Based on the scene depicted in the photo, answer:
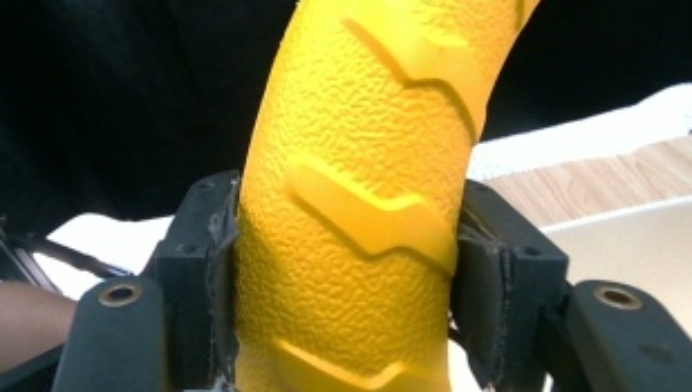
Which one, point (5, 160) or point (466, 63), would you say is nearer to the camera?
point (466, 63)

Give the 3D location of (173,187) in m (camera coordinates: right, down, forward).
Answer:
(-0.493, -0.025, 1.345)

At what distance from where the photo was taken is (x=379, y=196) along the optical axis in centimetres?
7.8

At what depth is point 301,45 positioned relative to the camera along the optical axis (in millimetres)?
82

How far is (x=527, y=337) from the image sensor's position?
0.08 m

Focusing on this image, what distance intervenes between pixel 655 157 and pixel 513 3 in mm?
470

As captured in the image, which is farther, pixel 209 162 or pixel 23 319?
pixel 209 162

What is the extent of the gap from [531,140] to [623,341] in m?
1.30

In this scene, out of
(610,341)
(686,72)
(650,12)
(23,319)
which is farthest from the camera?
(686,72)

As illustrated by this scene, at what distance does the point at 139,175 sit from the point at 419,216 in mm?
1374

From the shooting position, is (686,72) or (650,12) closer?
(650,12)

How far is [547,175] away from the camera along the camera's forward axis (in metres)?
0.49

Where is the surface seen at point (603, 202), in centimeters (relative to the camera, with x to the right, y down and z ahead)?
(22.5, 0.6, 45.1)

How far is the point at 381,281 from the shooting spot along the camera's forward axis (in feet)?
0.26

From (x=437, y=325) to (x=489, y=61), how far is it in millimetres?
46

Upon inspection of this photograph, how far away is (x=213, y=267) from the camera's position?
7.4cm

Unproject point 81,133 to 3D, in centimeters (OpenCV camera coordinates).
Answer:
(-70.6, -16.7, 122.6)

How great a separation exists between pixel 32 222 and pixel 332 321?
5.274 ft

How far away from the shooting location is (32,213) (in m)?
1.36

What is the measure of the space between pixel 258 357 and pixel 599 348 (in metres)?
0.05

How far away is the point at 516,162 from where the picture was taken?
4.013 feet

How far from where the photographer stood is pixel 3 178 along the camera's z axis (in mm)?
1266

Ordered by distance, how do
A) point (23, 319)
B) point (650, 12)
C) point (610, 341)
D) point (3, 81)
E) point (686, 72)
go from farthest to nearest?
point (686, 72), point (650, 12), point (3, 81), point (23, 319), point (610, 341)
